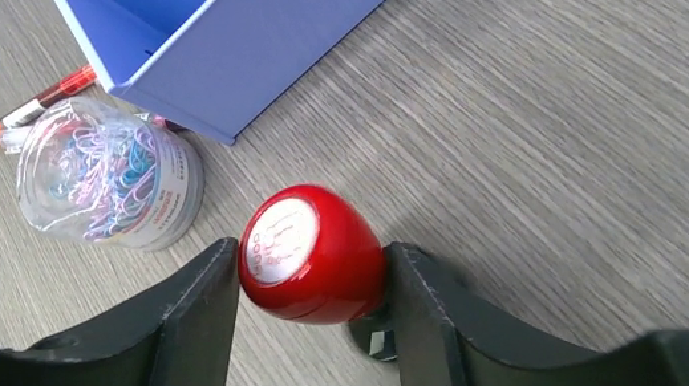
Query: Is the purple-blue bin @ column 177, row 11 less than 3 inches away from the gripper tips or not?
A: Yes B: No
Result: B
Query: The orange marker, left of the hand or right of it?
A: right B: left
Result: B
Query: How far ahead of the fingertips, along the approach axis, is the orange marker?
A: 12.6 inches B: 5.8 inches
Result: B
